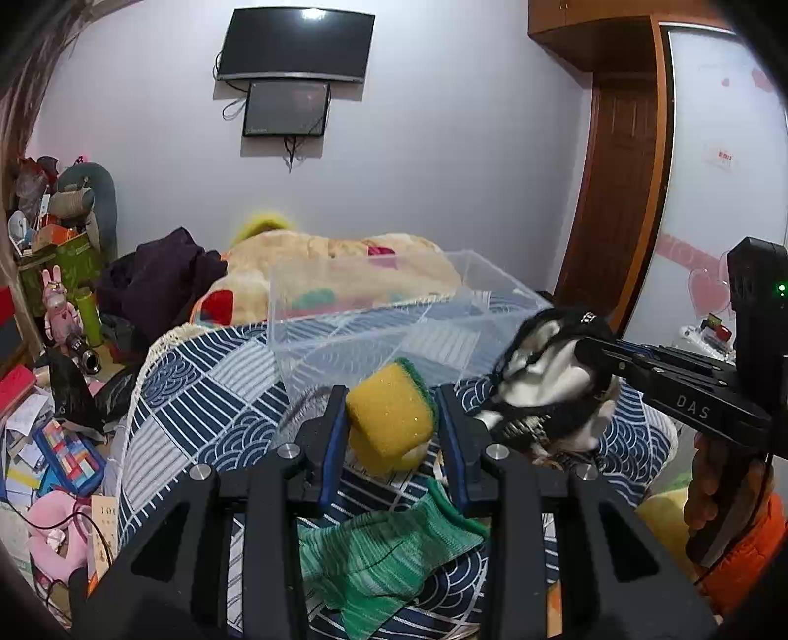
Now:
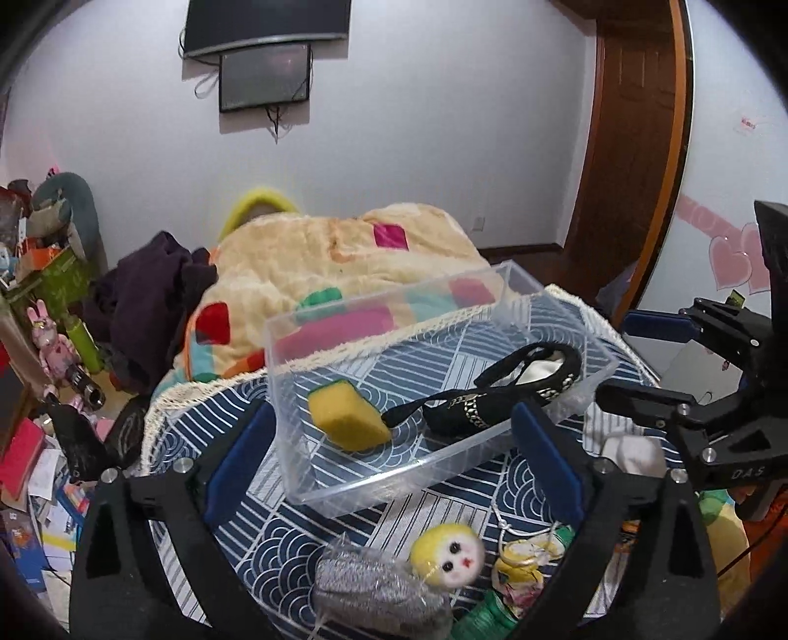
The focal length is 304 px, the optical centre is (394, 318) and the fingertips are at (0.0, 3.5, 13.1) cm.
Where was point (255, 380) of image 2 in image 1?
[253, 324]
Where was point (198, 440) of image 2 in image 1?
[196, 358]
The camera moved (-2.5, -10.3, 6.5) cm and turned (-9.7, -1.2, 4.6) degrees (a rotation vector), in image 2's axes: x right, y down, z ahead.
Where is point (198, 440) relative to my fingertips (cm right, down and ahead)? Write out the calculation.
Match in image 1: (196, 358)
Lens distortion: too large to triangulate
Depth ~ 22.6 cm
Right of the camera ~ -18.6 cm
Down from the camera ~ 11.6 cm
Offset = (right, down, depth) - fingertips = (-18.6, 11.6, 22.6) - (0.0, 3.5, 13.1) = (-18.6, 8.1, 9.5) cm
If I closed now, would that point be between the fingertips? no
